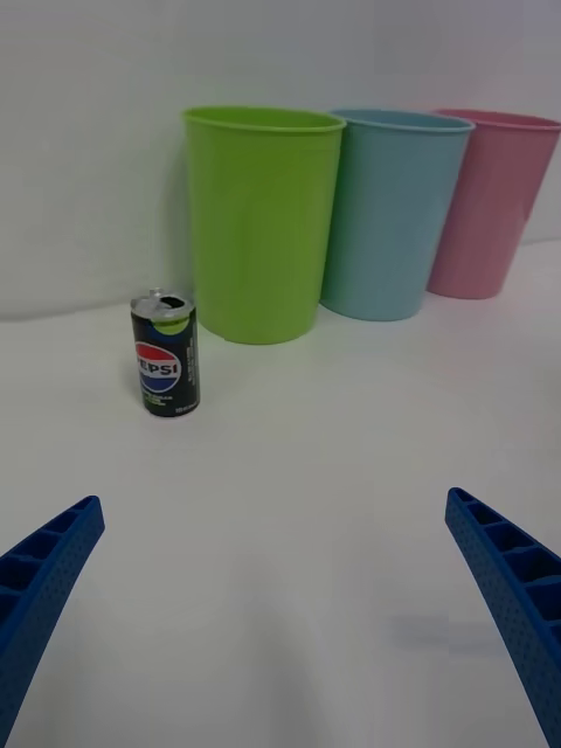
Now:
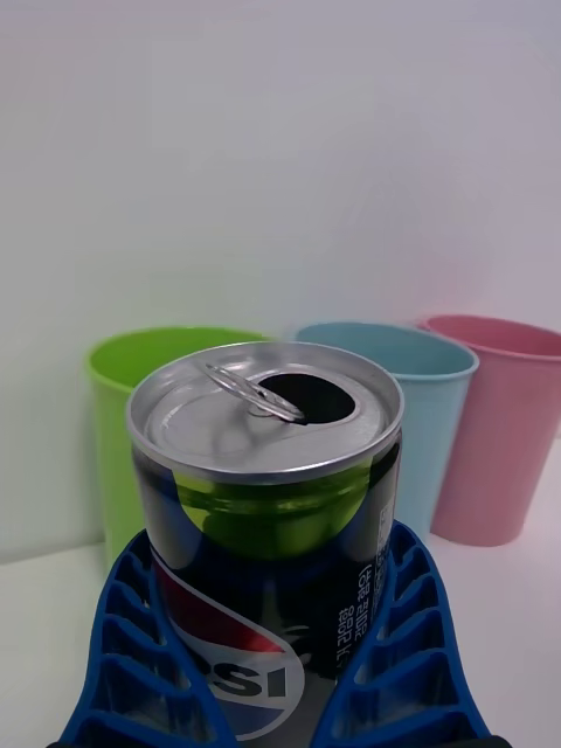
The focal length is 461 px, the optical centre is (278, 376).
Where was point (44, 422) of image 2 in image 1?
[137, 191]
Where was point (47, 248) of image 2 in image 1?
[133, 29]
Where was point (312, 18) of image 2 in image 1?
out of view
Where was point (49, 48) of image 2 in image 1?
out of view
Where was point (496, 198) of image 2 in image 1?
out of view
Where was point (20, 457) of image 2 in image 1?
[121, 220]
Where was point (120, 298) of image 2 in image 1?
[190, 80]
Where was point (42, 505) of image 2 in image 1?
[138, 263]
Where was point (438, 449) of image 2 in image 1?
[441, 197]
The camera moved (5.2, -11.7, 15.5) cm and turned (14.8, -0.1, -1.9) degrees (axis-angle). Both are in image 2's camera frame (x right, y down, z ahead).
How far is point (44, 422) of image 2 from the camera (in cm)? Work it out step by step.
Match in image 1: (137, 191)
Lens distortion: small
Corrected for the turn = (137, 191) rotated by (-14.8, 0.1, 1.9) degrees = (151, 315)
Disparity in x = 151 − 44 = 107 px
Pixels from centre = 151 − 278 = -127 px
Depth = (focal length × move right − pixels from centre × move ahead) ÷ disparity = (461 × 5.2 − (-127) × 15.5) ÷ 107 = (2397.2 − (-1968.5)) ÷ 107 = 4365.7 ÷ 107 = 40.8 cm
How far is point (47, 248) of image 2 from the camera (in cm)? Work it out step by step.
Match in image 1: (133, 29)
Lens distortion: small
Corrected for the turn = (133, 29) rotated by (-14.8, 0.1, 1.9) degrees = (162, 185)
Disparity in x = 162 − 47 = 115 px
Pixels from centre = 162 − 278 = -116 px
Depth = (focal length × move right − pixels from centre × move ahead) ÷ disparity = (461 × 5.2 − (-116) × 15.5) ÷ 115 = (2397.2 − (-1798)) ÷ 115 = 4195.2 ÷ 115 = 36.5 cm
